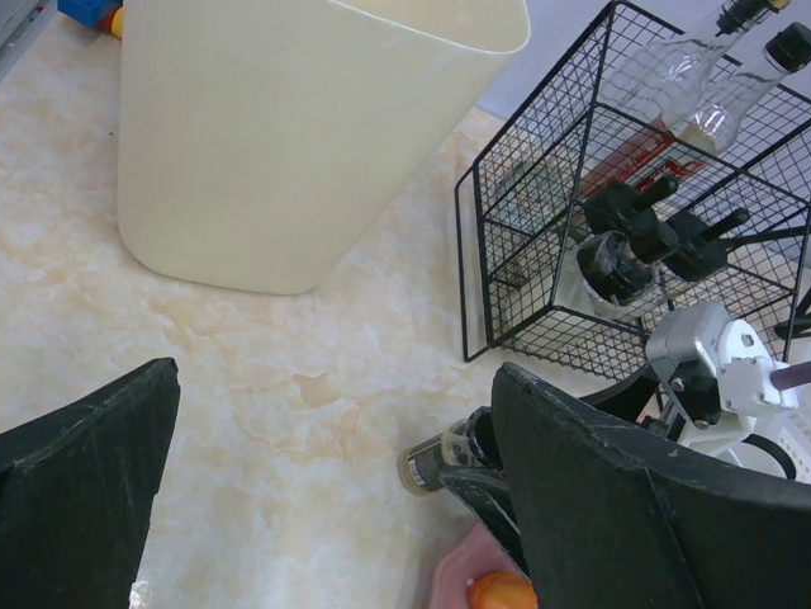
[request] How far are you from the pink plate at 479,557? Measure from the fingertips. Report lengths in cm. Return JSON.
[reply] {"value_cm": 32.5}
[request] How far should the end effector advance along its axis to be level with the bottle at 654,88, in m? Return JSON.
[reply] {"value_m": 0.328}
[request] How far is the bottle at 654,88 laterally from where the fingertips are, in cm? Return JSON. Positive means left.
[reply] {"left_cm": -25.7}
